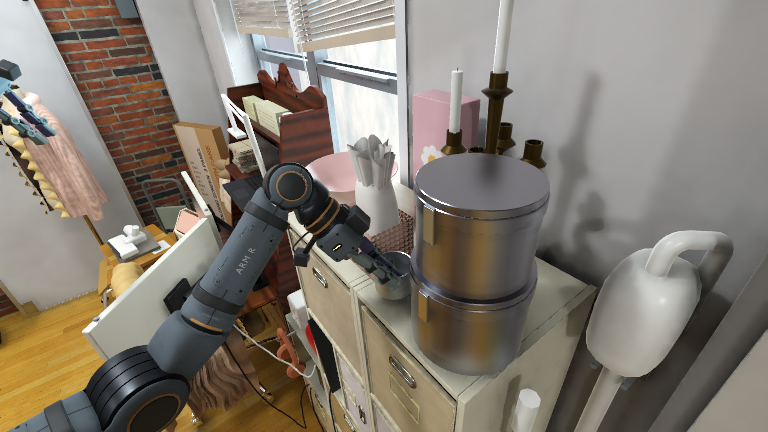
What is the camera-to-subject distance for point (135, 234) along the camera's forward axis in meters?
2.143

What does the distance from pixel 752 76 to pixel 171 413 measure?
2.633ft

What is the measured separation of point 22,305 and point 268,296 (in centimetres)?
232.7

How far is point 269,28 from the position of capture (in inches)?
65.41

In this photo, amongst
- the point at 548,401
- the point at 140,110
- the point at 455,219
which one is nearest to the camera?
the point at 455,219

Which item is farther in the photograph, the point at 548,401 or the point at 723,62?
the point at 548,401

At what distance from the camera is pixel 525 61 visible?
618mm

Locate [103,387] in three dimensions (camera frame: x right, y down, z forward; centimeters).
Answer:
(-32.7, 20.0, 40.6)

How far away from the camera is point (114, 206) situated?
259.8 centimetres

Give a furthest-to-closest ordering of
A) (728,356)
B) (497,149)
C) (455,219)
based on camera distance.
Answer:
(497,149), (728,356), (455,219)

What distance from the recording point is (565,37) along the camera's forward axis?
55.1 centimetres

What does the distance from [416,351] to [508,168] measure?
12.15 inches

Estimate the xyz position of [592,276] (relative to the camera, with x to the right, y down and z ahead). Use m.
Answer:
(0.395, 0.115, 0.660)

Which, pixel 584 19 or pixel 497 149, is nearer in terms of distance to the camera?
pixel 584 19

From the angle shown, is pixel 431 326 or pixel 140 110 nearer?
pixel 431 326

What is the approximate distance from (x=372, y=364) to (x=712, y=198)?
0.652 meters

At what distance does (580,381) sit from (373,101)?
335.9cm

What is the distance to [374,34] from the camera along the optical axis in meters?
1.044

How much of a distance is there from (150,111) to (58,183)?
0.825 metres

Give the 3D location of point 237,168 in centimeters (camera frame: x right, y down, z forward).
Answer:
(-73.4, -23.8, 174.6)

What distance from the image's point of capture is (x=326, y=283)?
820mm

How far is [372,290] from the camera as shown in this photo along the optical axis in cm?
66.2

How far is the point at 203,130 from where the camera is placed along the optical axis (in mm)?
2366
